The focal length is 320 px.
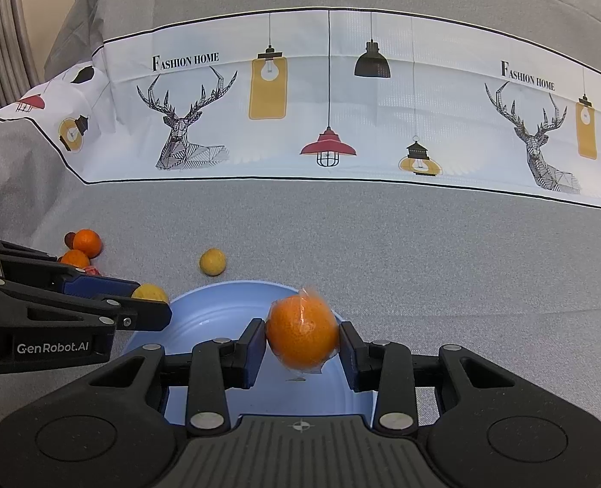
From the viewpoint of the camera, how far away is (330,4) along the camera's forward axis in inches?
16.62

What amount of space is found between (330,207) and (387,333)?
0.177m

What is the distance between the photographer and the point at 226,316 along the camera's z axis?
27.2 cm

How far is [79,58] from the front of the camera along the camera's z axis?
1.748 feet

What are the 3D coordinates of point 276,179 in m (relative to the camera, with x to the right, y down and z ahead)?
(-0.033, -0.089, 0.437)

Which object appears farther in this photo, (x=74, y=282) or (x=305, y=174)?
(x=305, y=174)

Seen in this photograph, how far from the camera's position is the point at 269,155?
474 mm

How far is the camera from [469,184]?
41.6 centimetres

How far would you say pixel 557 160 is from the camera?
43.2cm

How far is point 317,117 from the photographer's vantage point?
1.579ft

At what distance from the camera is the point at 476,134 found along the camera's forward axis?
452 millimetres

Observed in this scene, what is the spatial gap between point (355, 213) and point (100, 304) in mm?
303

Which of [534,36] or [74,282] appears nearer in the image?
[74,282]

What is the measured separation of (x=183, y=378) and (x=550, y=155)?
0.633m

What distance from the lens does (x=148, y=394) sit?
65mm

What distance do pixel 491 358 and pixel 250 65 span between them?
53.5 cm

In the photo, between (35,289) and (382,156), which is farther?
(382,156)

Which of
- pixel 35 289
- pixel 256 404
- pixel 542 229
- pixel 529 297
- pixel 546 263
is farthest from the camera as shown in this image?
pixel 542 229

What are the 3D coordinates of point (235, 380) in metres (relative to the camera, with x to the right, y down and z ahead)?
(-0.021, 0.043, 0.094)

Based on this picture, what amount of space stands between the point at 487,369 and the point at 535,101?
0.594 metres

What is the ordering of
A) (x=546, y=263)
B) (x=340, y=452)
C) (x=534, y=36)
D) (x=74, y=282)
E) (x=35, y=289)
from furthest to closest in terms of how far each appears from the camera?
(x=534, y=36)
(x=546, y=263)
(x=74, y=282)
(x=35, y=289)
(x=340, y=452)

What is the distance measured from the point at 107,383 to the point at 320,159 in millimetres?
429

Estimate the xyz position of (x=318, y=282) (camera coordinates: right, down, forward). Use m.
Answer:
(0.017, 0.037, 0.308)
